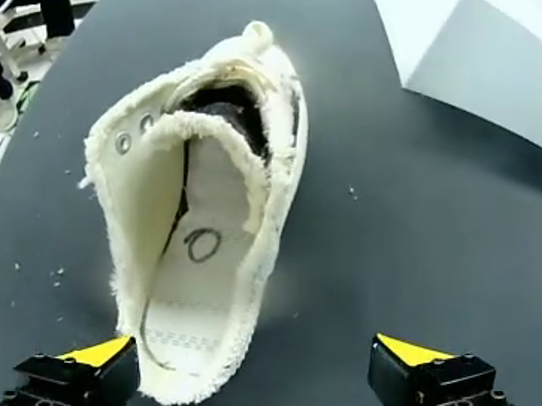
camera range to the shoe at (203,215) (millimetres): 208
the spot at (318,382) distance to camera (millimetres): 185
the spot at (396,297) distance from lens (millimetres): 216
camera proximity the spot at (441,251) vs the spot at (374,93): spot at (441,251)
additional distance the spot at (345,403) beyond the spot at (144,96) (millimetres): 41
